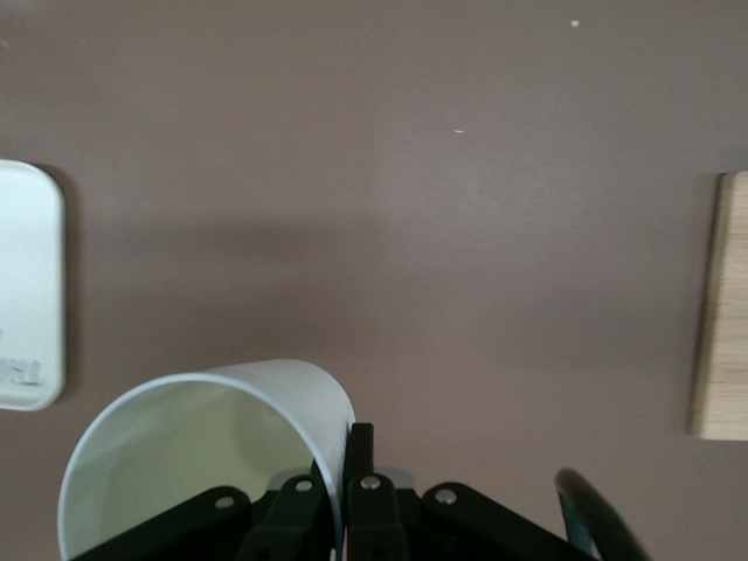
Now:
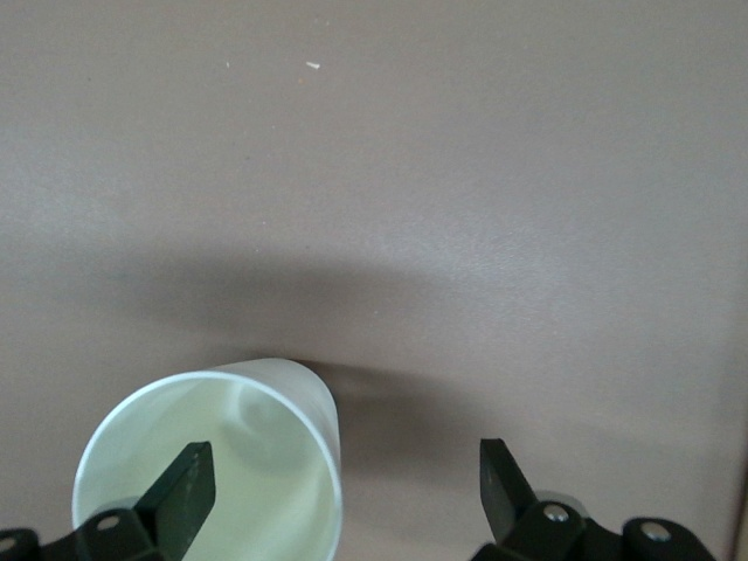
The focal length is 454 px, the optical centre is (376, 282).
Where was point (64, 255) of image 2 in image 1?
[349, 259]
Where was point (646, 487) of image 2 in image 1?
[663, 320]
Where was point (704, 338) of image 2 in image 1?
[685, 241]
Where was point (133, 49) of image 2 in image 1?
[366, 142]
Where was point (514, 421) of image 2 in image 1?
[595, 300]
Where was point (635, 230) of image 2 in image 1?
[644, 192]
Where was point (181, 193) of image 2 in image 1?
[406, 215]
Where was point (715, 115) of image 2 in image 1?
[680, 124]
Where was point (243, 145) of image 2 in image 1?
[435, 184]
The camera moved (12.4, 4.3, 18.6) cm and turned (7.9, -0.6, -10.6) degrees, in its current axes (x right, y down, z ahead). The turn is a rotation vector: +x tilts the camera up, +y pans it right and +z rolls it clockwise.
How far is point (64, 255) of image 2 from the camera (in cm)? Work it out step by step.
In image 1: (349, 259)
Lens distortion: small
Corrected for the turn = (349, 259) rotated by (-7.9, 0.6, 10.6) degrees = (353, 317)
Parallax in x = 353 - 64 = 289 px
Pixels from centre = 353 - 376 = -23 px
Depth = (focal length * move right - pixels from centre * move ahead) / parallax = (454 * 12.4 - (-23) * 18.6) / 289 = (5629.6 - (-427.8)) / 289 = 6057.4 / 289 = 21.0 cm
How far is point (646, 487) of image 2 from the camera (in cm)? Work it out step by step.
In image 1: (663, 320)
Lens distortion: small
Corrected for the turn = (663, 320) rotated by (-7.9, 0.6, 10.6) degrees = (660, 439)
Parallax in y = 439 - 487 = -48 px
Pixels from centre = 439 - 282 = 157 px
Depth = (focal length * move down - pixels from centre * move ahead) / parallax = (454 * 4.3 - 157 * 18.6) / (-48) = (1952.2 - 2920.2) / (-48) = -968 / (-48) = 20.2 cm
